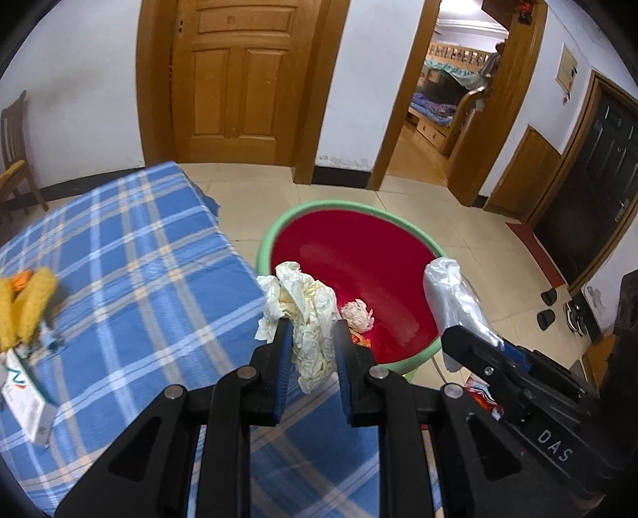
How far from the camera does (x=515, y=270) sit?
4.108 ft

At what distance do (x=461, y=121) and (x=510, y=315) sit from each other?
2.40 metres

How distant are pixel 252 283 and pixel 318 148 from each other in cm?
118.7

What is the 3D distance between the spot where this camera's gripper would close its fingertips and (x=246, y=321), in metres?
0.08

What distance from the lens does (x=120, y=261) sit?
0.19 m

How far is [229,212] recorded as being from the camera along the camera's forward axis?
3.611ft

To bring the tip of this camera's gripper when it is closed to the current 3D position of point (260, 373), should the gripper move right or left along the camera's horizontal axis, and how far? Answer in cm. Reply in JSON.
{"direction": "left", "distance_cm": 1.9}

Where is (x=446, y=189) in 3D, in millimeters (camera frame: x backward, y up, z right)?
(-1809, 637, 1102)

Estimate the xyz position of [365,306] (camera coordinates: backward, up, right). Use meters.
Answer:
(-0.482, -0.085, 0.099)

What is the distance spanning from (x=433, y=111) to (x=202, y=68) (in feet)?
11.09

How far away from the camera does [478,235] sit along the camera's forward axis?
141.4cm

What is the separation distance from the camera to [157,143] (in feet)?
3.32

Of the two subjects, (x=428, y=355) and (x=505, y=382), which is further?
(x=428, y=355)

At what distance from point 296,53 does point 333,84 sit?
1.025 feet

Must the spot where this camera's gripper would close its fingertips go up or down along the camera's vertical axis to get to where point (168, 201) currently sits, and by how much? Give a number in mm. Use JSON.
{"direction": "up", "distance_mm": 114}

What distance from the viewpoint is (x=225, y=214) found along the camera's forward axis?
108.7 cm

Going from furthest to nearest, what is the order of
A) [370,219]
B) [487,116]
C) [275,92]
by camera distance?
1. [487,116]
2. [275,92]
3. [370,219]

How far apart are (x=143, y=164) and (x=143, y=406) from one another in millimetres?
1426

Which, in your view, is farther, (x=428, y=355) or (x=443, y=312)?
(x=428, y=355)

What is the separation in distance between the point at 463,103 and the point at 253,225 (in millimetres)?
2788

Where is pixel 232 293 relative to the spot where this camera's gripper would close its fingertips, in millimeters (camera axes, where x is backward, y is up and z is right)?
(-66, 10, -71)

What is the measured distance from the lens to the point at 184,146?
48.69 inches

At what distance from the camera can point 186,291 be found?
18.8cm

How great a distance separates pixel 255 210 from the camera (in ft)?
3.74

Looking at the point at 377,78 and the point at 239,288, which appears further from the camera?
the point at 377,78

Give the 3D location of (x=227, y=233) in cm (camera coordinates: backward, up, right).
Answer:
(-100.9, 13.3, -38.4)

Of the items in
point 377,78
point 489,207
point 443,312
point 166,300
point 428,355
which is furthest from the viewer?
point 489,207
